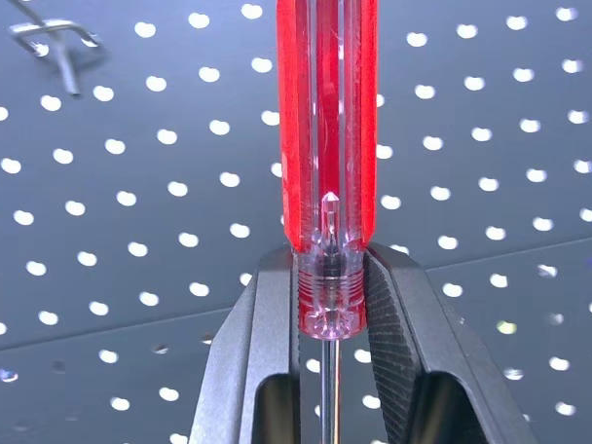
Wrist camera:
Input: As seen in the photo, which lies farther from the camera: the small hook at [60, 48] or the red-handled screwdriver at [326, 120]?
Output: I'd go with the small hook.
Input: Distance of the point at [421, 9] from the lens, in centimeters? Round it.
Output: Estimated at 17 centimeters.
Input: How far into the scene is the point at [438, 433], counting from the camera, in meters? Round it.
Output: 0.06 meters.
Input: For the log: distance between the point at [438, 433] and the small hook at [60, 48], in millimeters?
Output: Best guess: 198 millimeters.
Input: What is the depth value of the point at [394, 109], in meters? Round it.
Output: 0.17 meters from the camera.
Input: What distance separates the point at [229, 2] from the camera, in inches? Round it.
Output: 7 inches.
